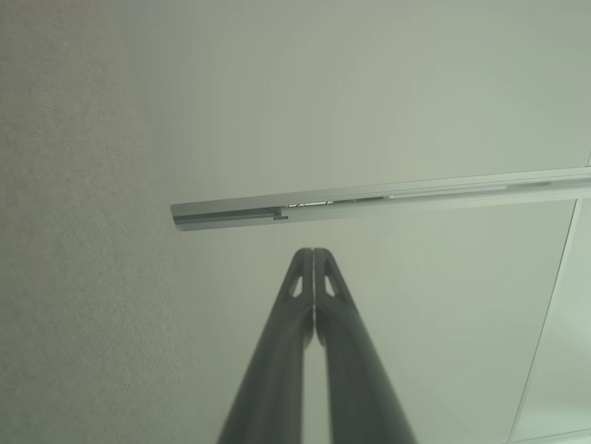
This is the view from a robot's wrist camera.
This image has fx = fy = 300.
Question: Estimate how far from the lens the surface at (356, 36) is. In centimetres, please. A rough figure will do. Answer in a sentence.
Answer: Measured from the camera, the surface at (356, 36) is 52 centimetres away.

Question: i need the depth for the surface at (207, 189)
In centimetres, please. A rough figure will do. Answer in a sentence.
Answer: Measured from the camera, the surface at (207, 189) is 65 centimetres away.

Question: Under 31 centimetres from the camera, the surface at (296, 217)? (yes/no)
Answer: no

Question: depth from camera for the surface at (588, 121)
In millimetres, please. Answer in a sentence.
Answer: Seen from the camera, the surface at (588, 121) lies at a depth of 540 millimetres.

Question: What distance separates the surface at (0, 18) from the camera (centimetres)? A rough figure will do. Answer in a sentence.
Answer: In camera coordinates, the surface at (0, 18) has a depth of 17 centimetres.

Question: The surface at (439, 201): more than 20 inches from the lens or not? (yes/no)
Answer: yes

